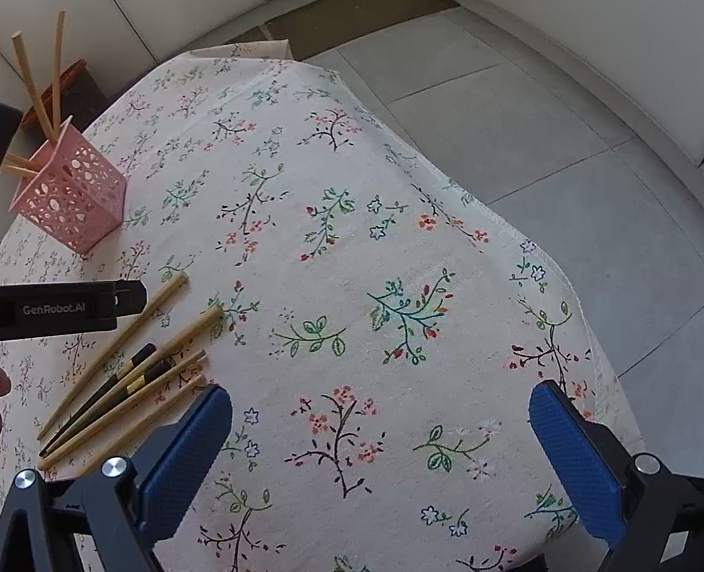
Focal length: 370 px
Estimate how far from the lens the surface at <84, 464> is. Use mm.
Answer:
211 millimeters
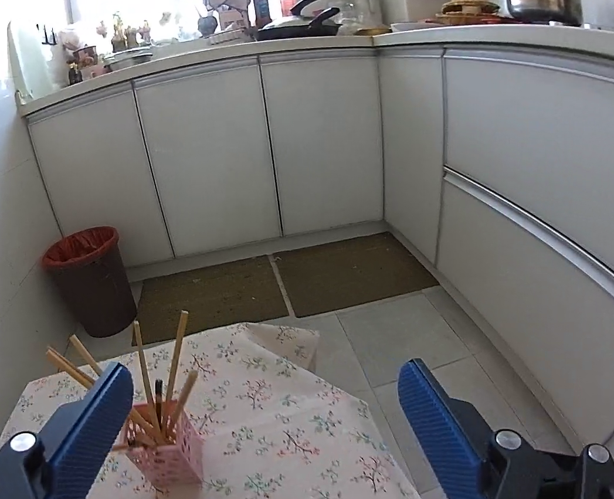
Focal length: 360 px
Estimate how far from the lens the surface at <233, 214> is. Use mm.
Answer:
1239 millimeters
